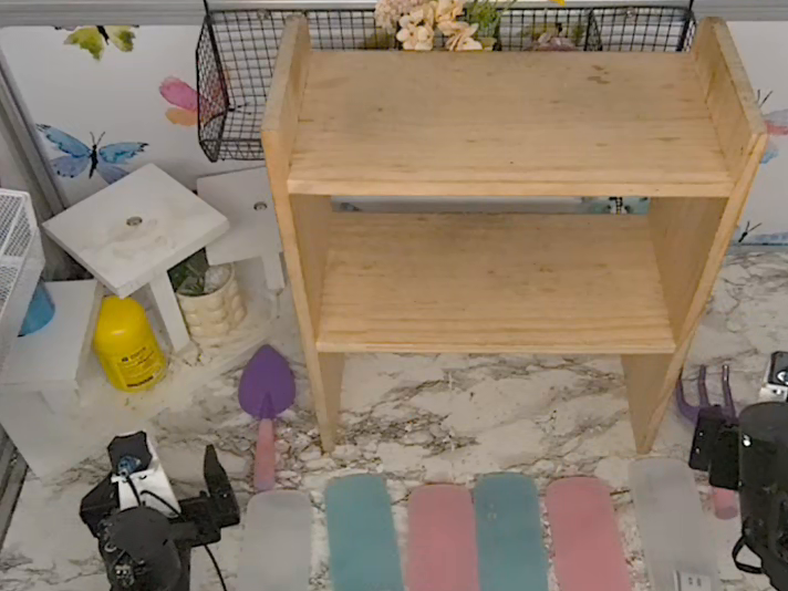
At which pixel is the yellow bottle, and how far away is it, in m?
(127, 345), 0.994 m
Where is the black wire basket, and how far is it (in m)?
(231, 59), 0.987 m
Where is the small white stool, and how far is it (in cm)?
(132, 234), 94.2 cm
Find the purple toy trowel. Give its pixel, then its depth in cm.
(267, 381), 109.4 cm
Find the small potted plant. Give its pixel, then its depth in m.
(209, 296), 1.065 m
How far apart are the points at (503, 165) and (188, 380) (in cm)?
57.0
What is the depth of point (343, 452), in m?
1.025
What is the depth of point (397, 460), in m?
1.019
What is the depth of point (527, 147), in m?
0.724
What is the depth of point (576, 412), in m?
1.060
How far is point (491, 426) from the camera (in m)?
1.051
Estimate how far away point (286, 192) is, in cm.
69.9
